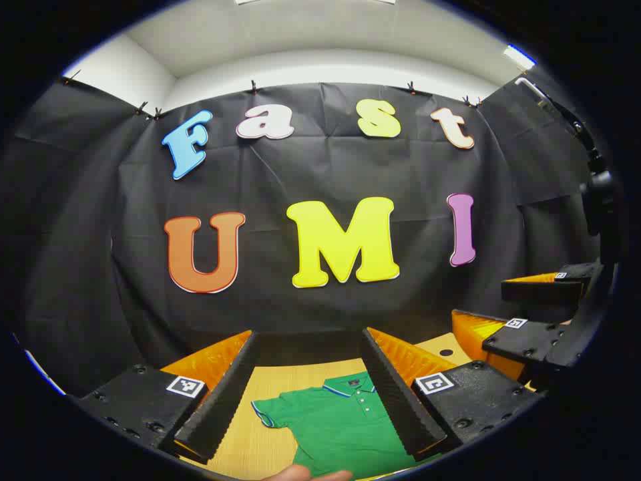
For this photo, is the spot at x=384, y=258 or the spot at x=353, y=400 closer to the camera?
1. the spot at x=353, y=400
2. the spot at x=384, y=258
Answer:
1. the spot at x=353, y=400
Please report the distance between the lens and the spot at x=402, y=323.
1. 296 millimeters
2. 136 millimeters
3. 642 millimeters
Answer:
3. 642 millimeters
Could you estimate how far the spot at x=471, y=179 is from the camera?
1. 593 millimeters
2. 996 millimeters
Answer:
1. 593 millimeters
Depth to the spot at x=457, y=349, please.
1. 517 millimeters
2. 329 millimeters
3. 813 millimeters
Answer:
1. 517 millimeters
depth of the spot at x=218, y=273
1. 1054 millimeters
2. 1854 millimeters
3. 340 millimeters
4. 599 millimeters
Answer:
4. 599 millimeters
Estimate the distance from the camera to the spot at x=290, y=346.
1. 598 millimeters
2. 1283 millimeters
Answer:
1. 598 millimeters
